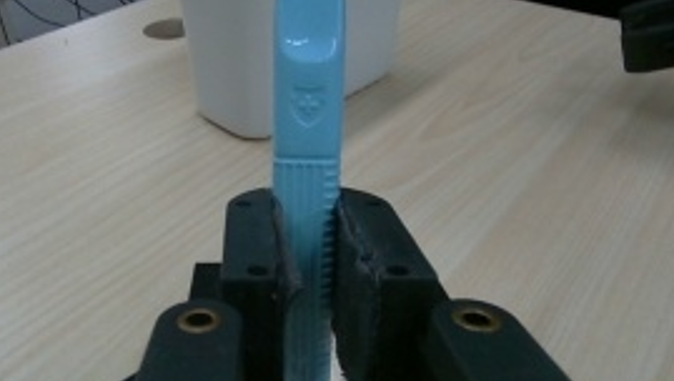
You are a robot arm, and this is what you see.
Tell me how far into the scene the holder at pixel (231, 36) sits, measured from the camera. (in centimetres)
About 28.4 centimetres

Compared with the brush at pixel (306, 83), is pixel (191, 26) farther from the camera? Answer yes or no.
Yes

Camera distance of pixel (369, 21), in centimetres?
About 34.8 centimetres

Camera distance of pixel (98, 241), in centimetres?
About 24.6 centimetres

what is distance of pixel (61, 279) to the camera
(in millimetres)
About 226 millimetres

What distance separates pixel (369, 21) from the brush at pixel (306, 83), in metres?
About 0.281 metres

